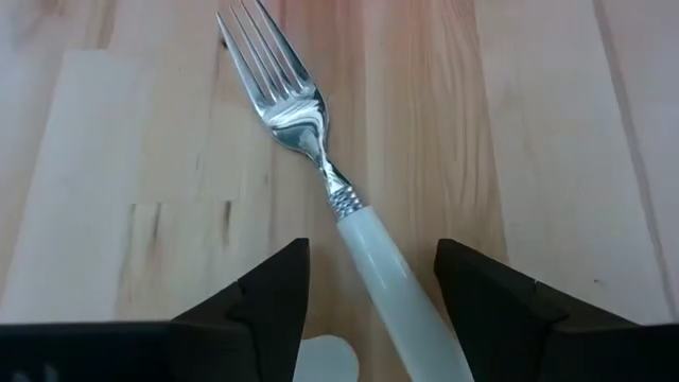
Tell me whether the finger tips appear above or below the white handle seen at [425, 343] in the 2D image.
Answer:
Above
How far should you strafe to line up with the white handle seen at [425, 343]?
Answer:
1.3 cm to the right
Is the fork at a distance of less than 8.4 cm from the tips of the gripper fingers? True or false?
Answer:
True
